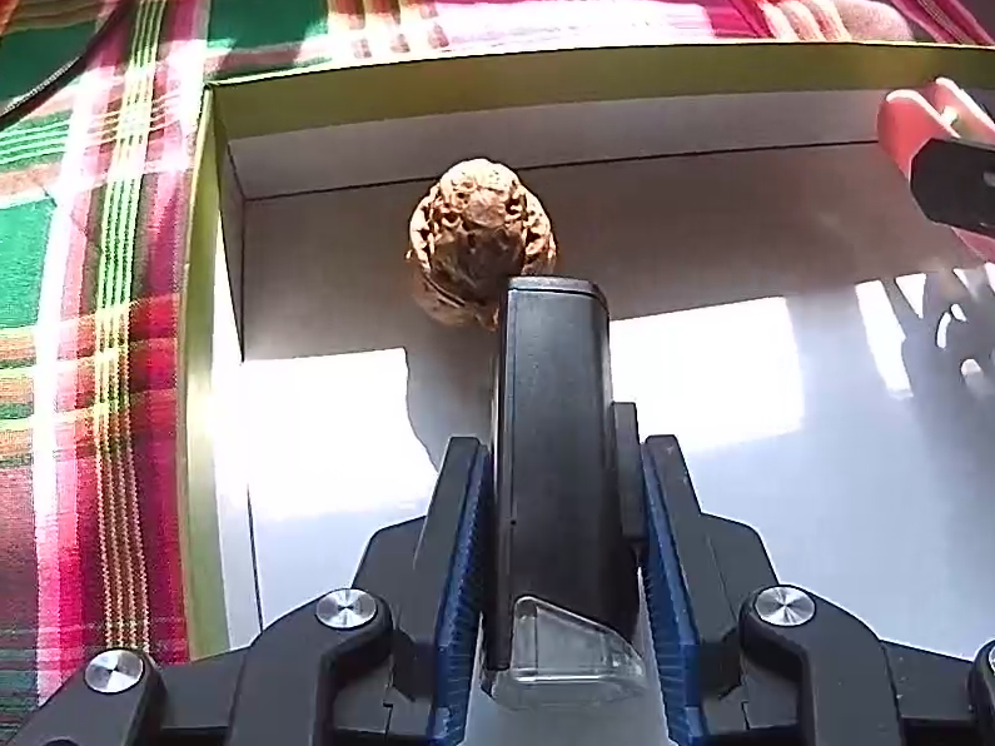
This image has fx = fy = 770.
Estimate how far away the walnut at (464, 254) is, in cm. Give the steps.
Real span ≈ 2.9 cm
Edge pixels: (417, 300), (531, 191)
Span in the image = sqrt((531 - 417)^2 + (300 - 191)^2) = 158 px
Distance from the camera = focal length * real span / span in the image = 770 * 2.9 / 158 = 14.1 cm
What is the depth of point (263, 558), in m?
0.119
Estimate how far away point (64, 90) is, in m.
0.183
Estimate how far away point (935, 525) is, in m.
0.138
